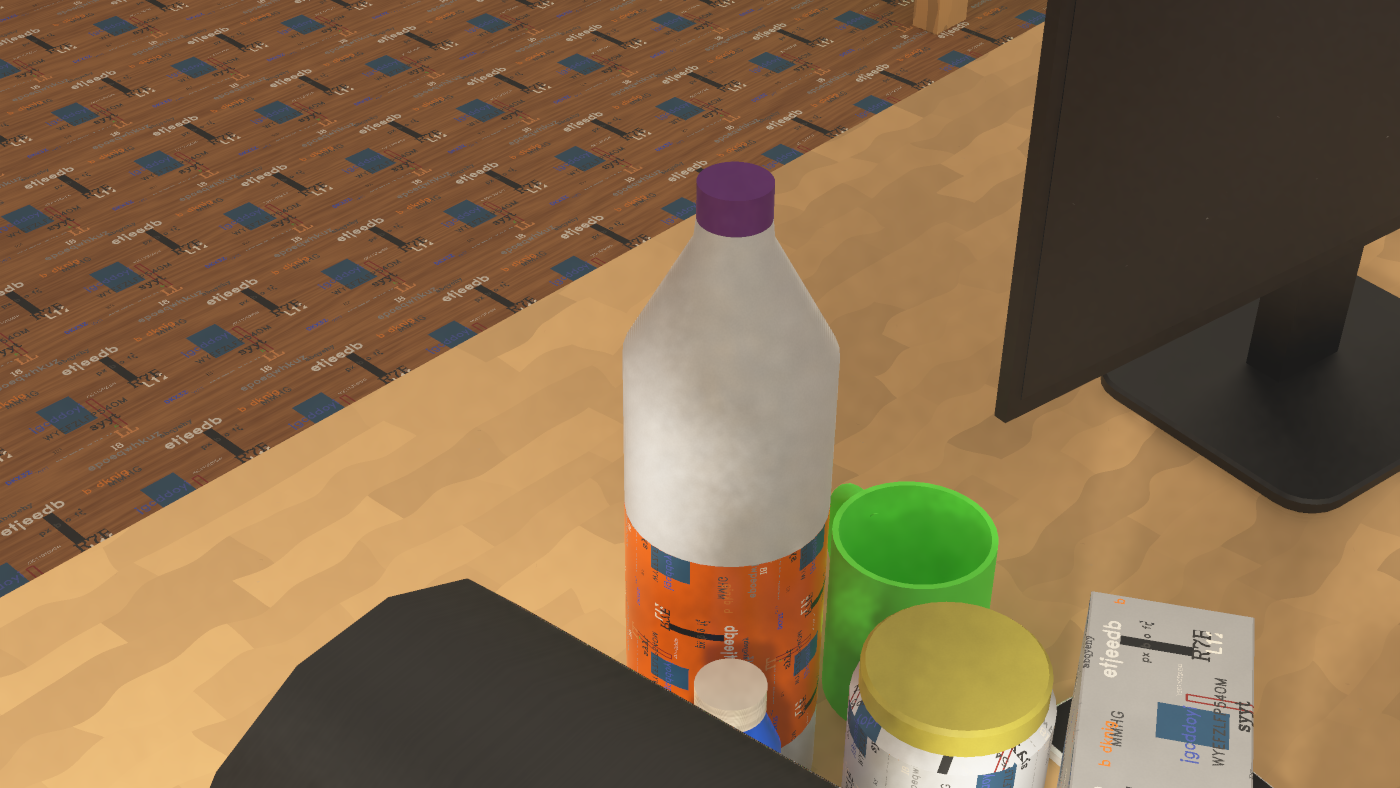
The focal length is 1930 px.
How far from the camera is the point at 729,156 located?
2.802 metres

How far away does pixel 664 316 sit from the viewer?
2.477 ft

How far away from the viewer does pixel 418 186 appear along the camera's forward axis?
107.16 inches

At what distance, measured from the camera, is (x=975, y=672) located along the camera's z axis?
31.38 inches

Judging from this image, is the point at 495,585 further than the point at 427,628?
Yes

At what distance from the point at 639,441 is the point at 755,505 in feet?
0.175

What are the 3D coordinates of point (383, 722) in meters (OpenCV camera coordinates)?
(-0.057, 0.059, 0.347)

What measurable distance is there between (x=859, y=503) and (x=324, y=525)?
1.008ft

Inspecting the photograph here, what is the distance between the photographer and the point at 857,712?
804mm

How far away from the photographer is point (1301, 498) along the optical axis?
1.063 metres

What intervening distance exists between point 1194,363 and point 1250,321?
2.51 inches

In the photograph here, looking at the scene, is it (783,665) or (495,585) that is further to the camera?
(495,585)

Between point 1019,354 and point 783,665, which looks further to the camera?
point 1019,354

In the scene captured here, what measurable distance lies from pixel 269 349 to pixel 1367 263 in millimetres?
1483

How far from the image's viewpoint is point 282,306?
97.37 inches

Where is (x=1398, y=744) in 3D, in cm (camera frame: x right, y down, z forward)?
(33.5, 16.8, 92.9)

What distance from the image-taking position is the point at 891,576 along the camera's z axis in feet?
3.161

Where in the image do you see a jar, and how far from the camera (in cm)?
(949, 702), 78.3 cm
